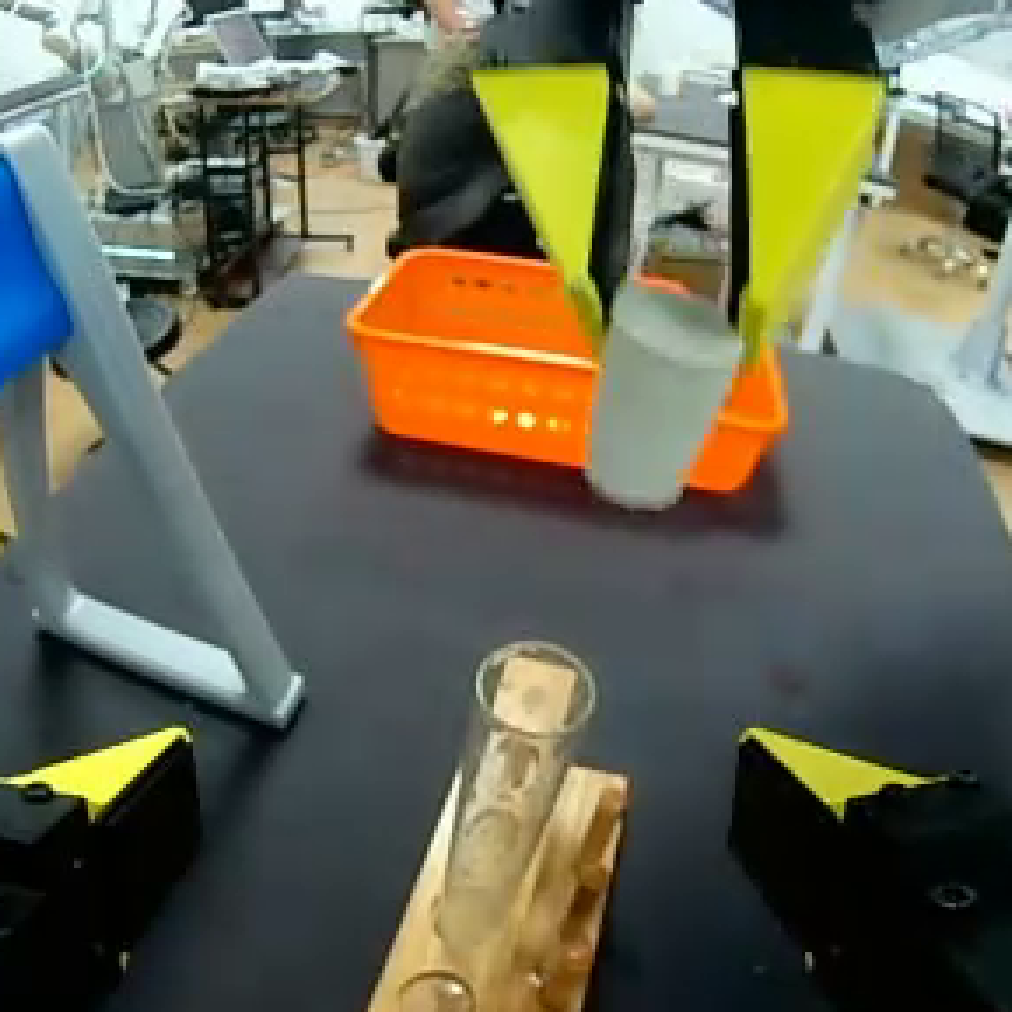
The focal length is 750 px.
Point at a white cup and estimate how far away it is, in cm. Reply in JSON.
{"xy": [667, 400], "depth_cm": 9.2}
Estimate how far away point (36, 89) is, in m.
2.696
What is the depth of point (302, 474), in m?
0.492
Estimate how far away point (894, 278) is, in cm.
302.0
